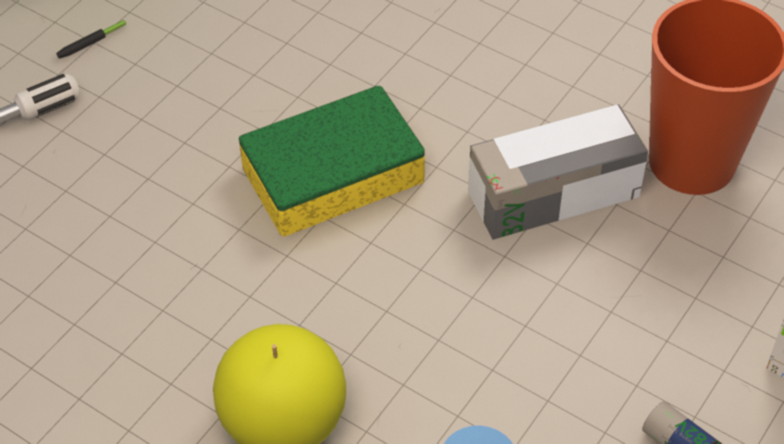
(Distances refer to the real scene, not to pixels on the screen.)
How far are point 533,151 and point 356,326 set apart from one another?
15.3cm

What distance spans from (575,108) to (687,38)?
10.2 cm

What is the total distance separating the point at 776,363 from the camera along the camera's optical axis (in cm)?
83.4

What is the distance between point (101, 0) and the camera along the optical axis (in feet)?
3.422

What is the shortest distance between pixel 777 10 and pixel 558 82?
174 millimetres

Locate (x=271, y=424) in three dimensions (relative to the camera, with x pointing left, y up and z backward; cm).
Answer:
(6.4, -10.7, -76.5)

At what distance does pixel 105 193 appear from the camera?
930 mm

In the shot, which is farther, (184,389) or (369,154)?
(369,154)

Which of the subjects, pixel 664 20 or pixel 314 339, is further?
pixel 664 20

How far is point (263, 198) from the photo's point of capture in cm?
91.1

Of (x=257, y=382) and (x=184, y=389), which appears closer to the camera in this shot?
(x=257, y=382)

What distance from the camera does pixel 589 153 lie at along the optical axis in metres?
0.888

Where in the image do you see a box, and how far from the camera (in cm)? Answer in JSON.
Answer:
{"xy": [556, 171], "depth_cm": 87.9}

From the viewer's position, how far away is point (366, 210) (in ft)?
3.019

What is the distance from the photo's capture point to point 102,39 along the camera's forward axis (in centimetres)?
101.6

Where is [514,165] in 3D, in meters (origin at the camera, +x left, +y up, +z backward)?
(-0.075, 0.035, -0.882)

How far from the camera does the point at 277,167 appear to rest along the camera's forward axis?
90.1 centimetres

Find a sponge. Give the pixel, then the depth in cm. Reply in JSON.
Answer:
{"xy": [332, 159], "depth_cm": 90.5}

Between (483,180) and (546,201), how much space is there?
0.042 meters
